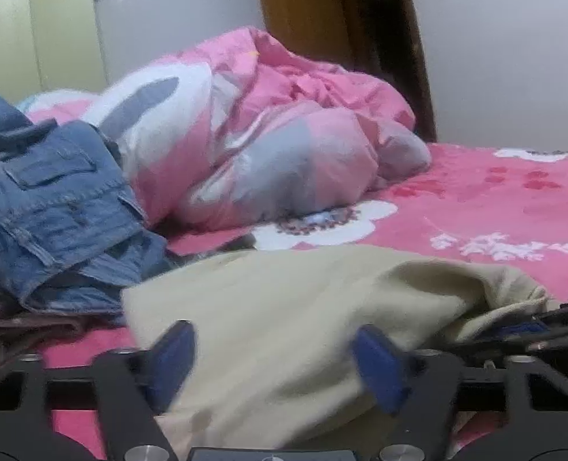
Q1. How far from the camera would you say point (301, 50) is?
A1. Looks like 2506 millimeters.

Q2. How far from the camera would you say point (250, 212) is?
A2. Looks like 675 millimeters.

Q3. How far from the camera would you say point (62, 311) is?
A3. Looks like 379 millimeters.

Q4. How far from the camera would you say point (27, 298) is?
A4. Looks like 364 millimeters.

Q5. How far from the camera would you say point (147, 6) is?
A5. Looks like 2397 millimeters.

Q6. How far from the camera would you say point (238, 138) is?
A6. Looks like 737 millimeters.

